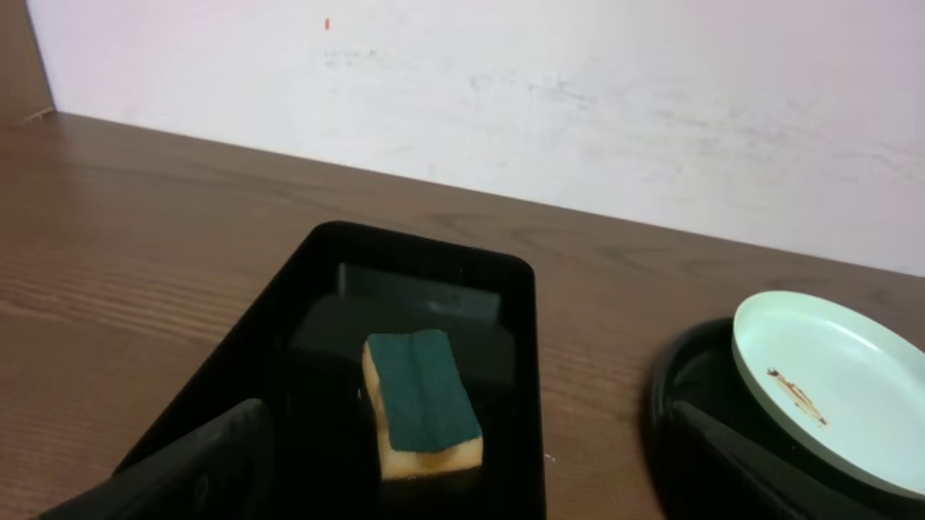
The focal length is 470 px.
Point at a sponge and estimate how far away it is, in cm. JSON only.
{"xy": [428, 431], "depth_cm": 25.7}
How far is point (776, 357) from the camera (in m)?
0.39
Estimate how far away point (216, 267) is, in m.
0.39
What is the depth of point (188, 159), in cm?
55.5
